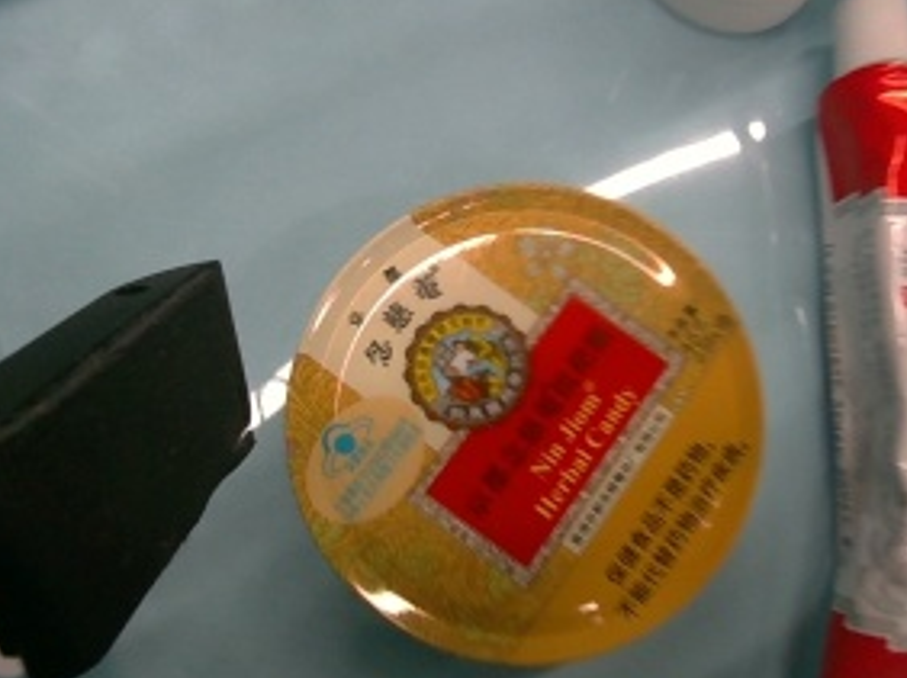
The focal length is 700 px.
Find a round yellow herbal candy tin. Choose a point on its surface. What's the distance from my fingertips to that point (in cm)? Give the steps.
Where the fingertips would meet: at (571, 323), depth ≈ 10.8 cm
Round yellow herbal candy tin: at (522, 428), depth ≈ 10.1 cm
Forward = object depth - fingertip depth = 10.1 - 10.8 = -0.7 cm
Right of the fingertips ≈ -0.7 cm
Down from the fingertips ≈ 1.6 cm
Total distance = √(forward² + right² + down²) = √((-0.7)² + (-0.7)² + 1.6²) = 1.9 cm
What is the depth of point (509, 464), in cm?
10.0
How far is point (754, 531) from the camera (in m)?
0.13
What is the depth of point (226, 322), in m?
0.08
